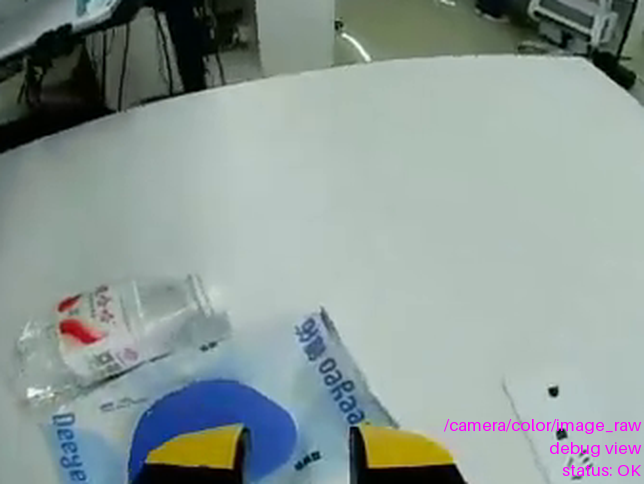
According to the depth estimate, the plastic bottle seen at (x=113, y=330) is 21.8 cm from the camera.
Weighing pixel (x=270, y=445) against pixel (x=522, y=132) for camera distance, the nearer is pixel (x=270, y=445).
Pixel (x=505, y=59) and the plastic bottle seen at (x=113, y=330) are 68.7 cm apart.
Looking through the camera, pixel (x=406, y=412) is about 24.5 cm away.
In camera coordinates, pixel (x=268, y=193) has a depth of 36.6 cm.
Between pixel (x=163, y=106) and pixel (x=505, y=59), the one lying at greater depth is pixel (x=505, y=59).
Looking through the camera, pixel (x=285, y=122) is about 44.0 cm away.
